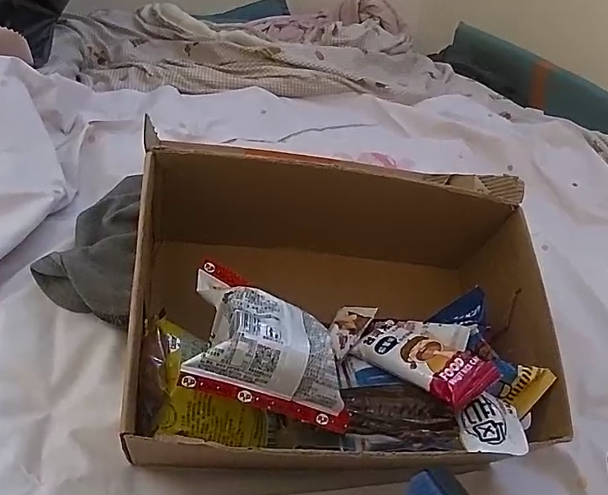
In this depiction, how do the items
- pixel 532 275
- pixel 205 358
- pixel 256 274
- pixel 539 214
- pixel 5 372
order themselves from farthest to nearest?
pixel 539 214
pixel 256 274
pixel 532 275
pixel 5 372
pixel 205 358

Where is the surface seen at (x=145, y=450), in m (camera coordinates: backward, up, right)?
(-0.241, -0.106, -0.081)

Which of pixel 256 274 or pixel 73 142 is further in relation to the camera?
pixel 73 142

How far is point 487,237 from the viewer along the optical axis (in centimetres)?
41.1

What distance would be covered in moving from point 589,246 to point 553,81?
2.760 ft

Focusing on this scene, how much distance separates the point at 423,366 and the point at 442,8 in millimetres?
1846

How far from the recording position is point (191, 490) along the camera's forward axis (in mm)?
277

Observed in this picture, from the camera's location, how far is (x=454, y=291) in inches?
17.39

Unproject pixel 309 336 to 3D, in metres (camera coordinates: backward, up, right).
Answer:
(-0.282, -0.050, 0.003)

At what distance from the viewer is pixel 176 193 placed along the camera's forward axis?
0.345 m

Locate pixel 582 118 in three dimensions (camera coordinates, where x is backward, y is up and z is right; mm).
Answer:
(-1217, 371, 782)

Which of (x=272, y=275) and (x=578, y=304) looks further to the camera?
(x=578, y=304)

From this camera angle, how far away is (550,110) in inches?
52.25

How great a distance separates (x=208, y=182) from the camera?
33.8 centimetres

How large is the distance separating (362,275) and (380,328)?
0.261 ft

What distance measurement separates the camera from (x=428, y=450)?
10.26 inches

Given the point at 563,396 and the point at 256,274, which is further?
the point at 256,274

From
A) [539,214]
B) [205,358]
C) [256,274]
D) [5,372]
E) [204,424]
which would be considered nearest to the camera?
[205,358]

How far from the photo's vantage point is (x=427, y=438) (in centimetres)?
26.8

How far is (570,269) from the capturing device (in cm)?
57.8

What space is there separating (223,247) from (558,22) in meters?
1.471

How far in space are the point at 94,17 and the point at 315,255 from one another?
1.171 meters

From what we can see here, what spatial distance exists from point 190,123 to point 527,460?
0.667 metres
